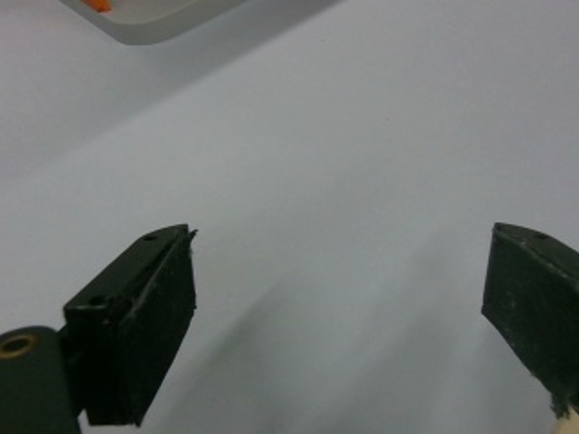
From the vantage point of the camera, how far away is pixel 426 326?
116 mm

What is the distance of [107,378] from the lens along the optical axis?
66 mm

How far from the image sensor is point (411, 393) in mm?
105

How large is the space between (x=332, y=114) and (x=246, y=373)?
4.50 inches

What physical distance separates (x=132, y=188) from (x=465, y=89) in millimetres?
154

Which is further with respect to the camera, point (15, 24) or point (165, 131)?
point (15, 24)

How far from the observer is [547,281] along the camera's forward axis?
0.231ft

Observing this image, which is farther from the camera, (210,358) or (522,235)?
(210,358)

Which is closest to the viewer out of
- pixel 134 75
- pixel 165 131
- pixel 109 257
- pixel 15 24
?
pixel 109 257

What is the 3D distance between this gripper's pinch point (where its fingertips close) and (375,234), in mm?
28

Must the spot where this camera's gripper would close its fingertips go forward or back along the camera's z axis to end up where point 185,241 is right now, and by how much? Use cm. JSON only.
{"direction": "back", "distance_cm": 2.1}

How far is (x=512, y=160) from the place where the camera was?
152 mm

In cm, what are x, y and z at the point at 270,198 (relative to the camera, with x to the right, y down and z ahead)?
(-0.7, -0.7, 14.9)

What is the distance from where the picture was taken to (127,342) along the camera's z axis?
0.219 ft

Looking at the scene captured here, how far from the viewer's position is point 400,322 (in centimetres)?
11.7

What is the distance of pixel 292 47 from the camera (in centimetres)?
20.9

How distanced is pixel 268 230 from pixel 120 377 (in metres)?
0.080

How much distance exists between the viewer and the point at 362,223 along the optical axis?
0.139m

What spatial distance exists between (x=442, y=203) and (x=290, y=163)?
0.061 meters

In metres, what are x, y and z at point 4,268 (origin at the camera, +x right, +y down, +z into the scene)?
(-0.098, 0.018, 0.139)

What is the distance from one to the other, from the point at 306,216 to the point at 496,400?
8.1 centimetres

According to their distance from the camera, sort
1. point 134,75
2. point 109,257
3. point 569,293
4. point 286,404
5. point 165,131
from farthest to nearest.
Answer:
point 134,75
point 165,131
point 109,257
point 286,404
point 569,293

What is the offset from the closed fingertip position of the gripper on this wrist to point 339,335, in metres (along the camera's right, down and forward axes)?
(-0.001, 0.028, 0.004)

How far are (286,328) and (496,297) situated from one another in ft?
0.196

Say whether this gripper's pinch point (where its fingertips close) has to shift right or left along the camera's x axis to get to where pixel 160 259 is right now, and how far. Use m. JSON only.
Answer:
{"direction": "left", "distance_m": 0.042}

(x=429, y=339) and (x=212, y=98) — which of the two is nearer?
(x=429, y=339)

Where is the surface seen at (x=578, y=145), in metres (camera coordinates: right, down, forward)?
(0.119, -0.029, 0.154)
